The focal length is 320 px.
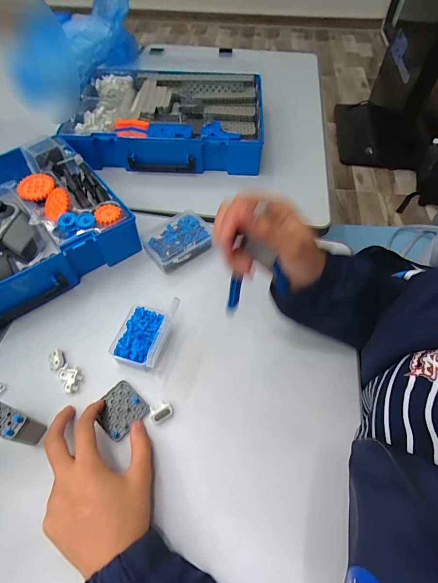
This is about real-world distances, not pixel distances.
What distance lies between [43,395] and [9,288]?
0.135 m

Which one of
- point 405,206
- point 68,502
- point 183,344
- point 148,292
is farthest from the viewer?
point 405,206

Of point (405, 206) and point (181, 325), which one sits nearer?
point (181, 325)

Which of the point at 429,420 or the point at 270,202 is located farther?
the point at 270,202

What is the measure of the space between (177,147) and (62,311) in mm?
333

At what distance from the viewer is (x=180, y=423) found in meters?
0.353

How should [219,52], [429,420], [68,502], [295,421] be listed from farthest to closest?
[219,52] > [295,421] > [68,502] > [429,420]

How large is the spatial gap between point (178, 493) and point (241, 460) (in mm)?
70

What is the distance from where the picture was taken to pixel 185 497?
1.033ft

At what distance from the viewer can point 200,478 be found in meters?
0.325

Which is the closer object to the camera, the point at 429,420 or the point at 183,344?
the point at 429,420

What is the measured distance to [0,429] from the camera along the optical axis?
11.99 inches

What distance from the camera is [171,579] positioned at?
257 mm

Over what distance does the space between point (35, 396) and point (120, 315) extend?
0.449ft

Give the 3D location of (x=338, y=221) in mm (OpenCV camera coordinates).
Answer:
(570, -334, 1521)

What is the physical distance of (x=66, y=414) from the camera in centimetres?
34.3

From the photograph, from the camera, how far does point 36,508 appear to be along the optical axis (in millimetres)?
328

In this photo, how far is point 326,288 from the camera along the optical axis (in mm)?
317

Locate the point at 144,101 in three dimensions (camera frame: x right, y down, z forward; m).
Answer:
(-0.151, -0.385, 0.647)

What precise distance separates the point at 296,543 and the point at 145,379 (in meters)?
0.221

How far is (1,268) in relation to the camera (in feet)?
1.288

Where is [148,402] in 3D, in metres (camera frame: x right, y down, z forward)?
(-0.081, 0.127, 0.366)

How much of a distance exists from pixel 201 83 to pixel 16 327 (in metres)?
0.588
